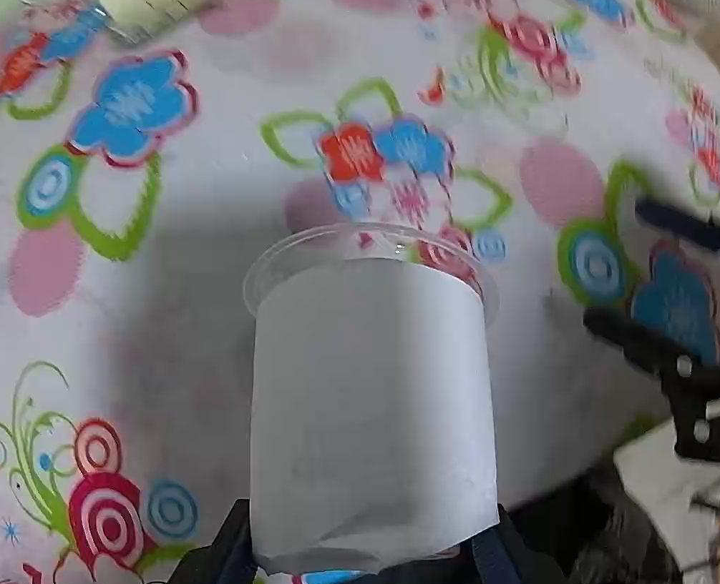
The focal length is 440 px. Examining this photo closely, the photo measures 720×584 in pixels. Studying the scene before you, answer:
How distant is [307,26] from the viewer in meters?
0.242

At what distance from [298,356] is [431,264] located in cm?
11.3

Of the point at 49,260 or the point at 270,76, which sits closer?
the point at 49,260

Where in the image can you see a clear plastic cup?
(372, 397)

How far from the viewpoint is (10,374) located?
0.600 ft

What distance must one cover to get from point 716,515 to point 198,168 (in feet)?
5.030

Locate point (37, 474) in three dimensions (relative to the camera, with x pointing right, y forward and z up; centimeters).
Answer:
(-17.2, 17.1, -8.4)

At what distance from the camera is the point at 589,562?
0.924 feet

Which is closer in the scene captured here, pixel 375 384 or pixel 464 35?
pixel 375 384

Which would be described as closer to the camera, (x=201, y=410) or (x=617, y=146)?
(x=201, y=410)

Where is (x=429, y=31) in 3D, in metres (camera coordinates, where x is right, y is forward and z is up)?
(0.043, 0.247, 0.173)

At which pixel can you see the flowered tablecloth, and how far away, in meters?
(190,297), 0.198 meters

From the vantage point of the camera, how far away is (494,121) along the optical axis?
23.2 cm

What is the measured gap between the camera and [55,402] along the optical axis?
18.1cm

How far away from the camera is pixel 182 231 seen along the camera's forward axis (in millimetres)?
206

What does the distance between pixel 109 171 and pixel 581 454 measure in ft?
0.963

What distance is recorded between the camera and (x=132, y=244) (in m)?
0.203

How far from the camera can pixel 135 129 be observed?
0.220m

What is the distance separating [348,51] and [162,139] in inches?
4.63
